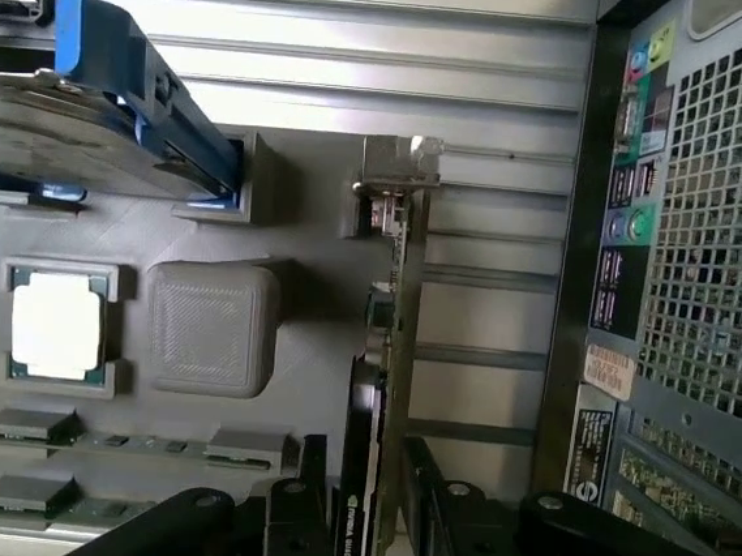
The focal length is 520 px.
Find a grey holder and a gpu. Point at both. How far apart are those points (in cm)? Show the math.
Grey holder: pixel (206, 329), depth ~ 11.0 cm
Gpu: pixel (385, 342), depth ~ 17.9 cm
Offset across the image ~ 4.7 cm
Depth offset = 17.9 - 11.0 = 6.9 cm
Straight-line distance = sqrt(offset across the image**2 + depth offset**2) = sqrt(4.7**2 + 6.9**2) = 8.3 cm
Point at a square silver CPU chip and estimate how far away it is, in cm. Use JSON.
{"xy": [58, 326], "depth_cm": 24.1}
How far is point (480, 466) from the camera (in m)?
0.26
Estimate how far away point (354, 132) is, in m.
0.25
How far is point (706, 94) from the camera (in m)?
0.17
